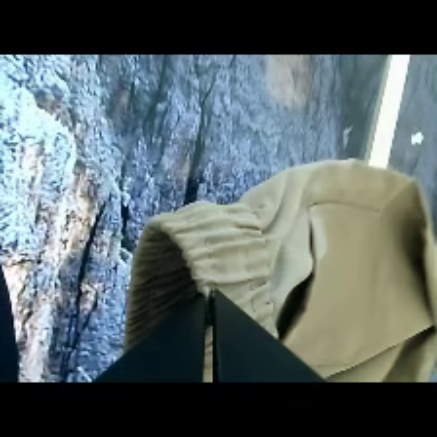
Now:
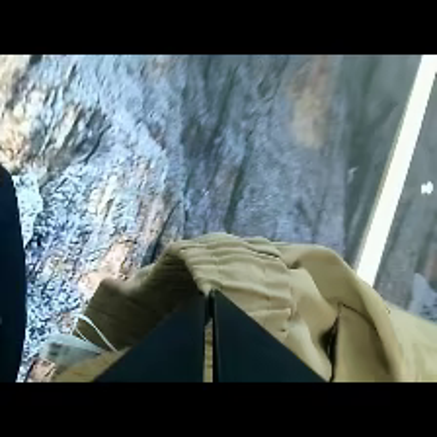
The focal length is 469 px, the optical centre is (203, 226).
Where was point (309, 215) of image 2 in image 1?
hidden
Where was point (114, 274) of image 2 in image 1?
hidden
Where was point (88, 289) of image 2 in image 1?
hidden
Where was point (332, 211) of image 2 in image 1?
hidden
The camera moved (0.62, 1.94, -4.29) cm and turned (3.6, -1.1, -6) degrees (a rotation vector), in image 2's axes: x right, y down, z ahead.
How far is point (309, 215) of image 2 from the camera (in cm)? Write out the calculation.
Same point in image 1: hidden, so can't triangulate
Estimated depth ~ 44.2 cm
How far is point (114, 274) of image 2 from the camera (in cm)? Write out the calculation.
Same point in image 1: hidden, so can't triangulate
Estimated depth ~ 36.0 cm
